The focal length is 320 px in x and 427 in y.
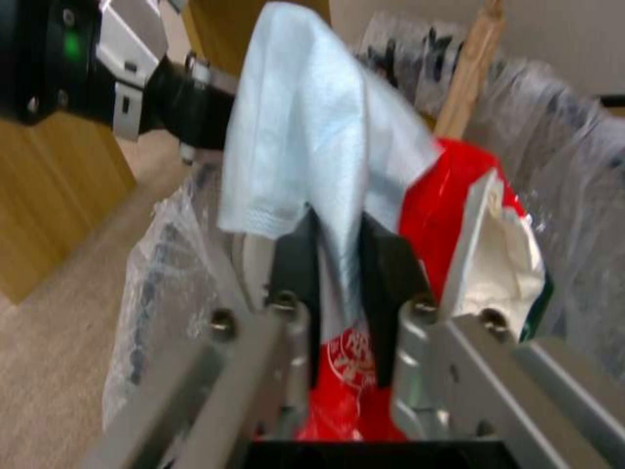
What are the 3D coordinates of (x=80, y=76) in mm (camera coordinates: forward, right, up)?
(158, -118, 59)

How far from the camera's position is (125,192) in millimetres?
985

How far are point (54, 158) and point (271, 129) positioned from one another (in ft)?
3.09

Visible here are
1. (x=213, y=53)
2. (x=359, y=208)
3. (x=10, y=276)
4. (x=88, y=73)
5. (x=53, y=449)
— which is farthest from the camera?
(x=10, y=276)

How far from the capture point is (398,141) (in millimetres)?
144

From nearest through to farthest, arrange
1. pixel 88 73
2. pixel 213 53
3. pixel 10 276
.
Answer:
pixel 88 73 → pixel 213 53 → pixel 10 276

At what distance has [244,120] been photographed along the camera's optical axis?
0.14m

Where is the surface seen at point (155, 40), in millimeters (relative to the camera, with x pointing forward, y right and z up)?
(166, -84, 77)

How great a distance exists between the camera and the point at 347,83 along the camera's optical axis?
0.421 ft

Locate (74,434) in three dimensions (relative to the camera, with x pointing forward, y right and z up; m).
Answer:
(0.537, -0.413, -0.260)

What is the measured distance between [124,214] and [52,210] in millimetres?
166

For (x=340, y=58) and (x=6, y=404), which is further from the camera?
(x=6, y=404)

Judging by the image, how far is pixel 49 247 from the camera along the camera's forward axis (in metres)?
0.82

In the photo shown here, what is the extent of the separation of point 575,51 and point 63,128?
123.4 centimetres

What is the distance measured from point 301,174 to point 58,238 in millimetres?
969

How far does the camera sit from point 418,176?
14.7 cm

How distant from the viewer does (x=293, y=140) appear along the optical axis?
13.9cm

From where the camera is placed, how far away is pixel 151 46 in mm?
162

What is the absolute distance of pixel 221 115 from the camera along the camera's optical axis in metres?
0.18

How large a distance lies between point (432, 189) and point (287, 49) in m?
0.08

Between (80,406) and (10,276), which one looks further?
(10,276)

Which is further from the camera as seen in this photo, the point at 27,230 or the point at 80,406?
the point at 27,230

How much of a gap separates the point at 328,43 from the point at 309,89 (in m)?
0.02
